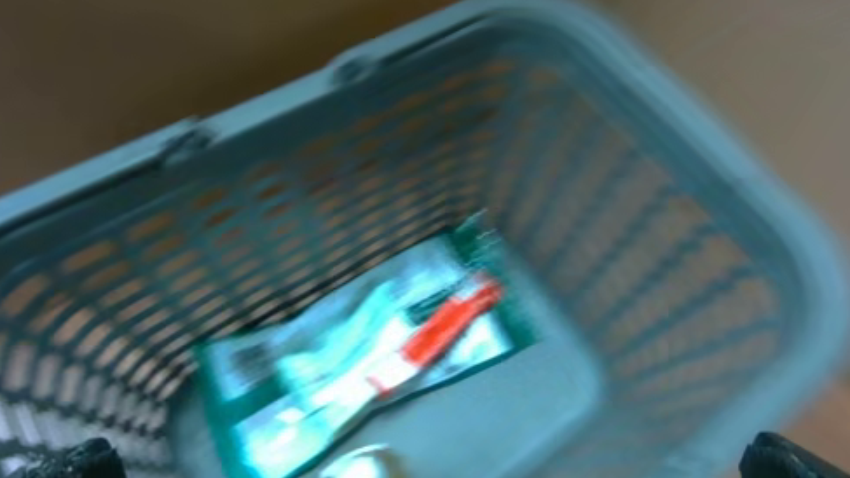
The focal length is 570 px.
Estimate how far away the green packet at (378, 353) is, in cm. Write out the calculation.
Real span ≈ 28.5 cm
Opposite edges: (212, 432), (512, 291)
Span in pixels = √((512 - 212)² + (432 - 291)²) = 331 px
Depth = focal length × real span / span in pixels = 570 × 28.5 / 331 = 49.1 cm
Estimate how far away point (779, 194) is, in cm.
30.7
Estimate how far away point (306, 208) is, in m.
0.390
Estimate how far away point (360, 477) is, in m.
0.396
